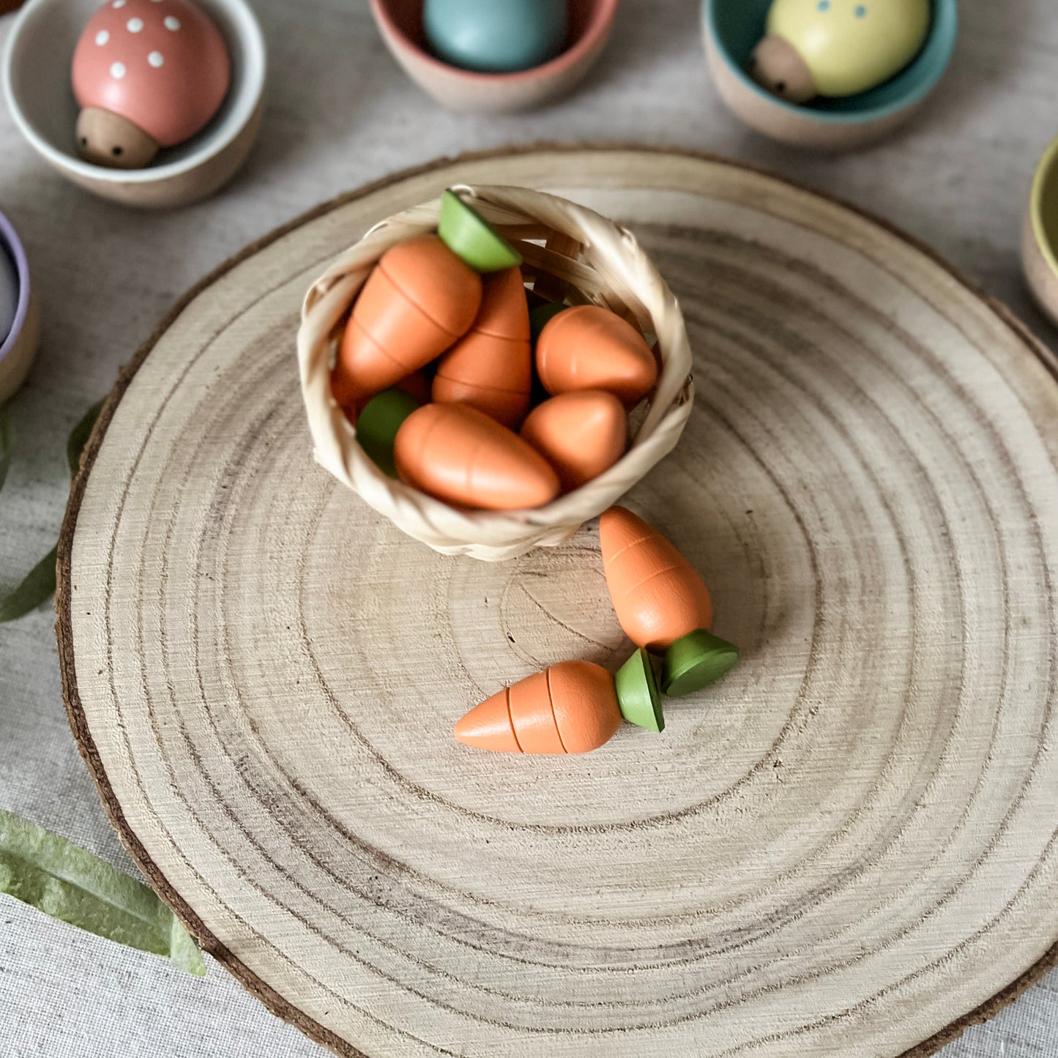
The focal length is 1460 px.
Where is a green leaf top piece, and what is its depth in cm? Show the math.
Pixel: (474, 237)
Edge pixels: (441, 206), (513, 266)
Apparent size = √((513 − 441)² + (266 − 206)²) = 94 px
Real size ≈ 2.6 cm
Depth = focal length × real size ÷ apparent size = 1460 × 2.6 ÷ 94 = 40.4 cm
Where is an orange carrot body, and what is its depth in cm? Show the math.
Pixel: (472, 459)
Edge pixels: (398, 434), (556, 491)
Apparent size = √((556 − 398)² + (491 − 434)²) = 168 px
Real size ≈ 4.5 cm
Depth = focal length × real size ÷ apparent size = 1460 × 4.5 ÷ 168 = 39.1 cm
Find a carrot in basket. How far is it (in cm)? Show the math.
Pixel: (492, 354)
Edge pixels: (479, 409), (511, 268)
Apparent size = √((511 − 479)² + (409 − 268)²) = 145 px
Real size ≈ 4.1 cm
Depth = focal length × real size ÷ apparent size = 1460 × 4.1 ÷ 145 = 41.3 cm
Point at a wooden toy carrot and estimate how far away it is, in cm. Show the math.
Pixel: (565, 709)
Edge pixels: (455, 732), (656, 687)
Apparent size = √((656 − 455)² + (732 − 687)²) = 206 px
Real size ≈ 5.9 cm
Depth = focal length × real size ÷ apparent size = 1460 × 5.9 ÷ 206 = 41.8 cm
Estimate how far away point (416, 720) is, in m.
0.437
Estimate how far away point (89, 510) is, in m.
0.455
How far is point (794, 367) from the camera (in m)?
0.477
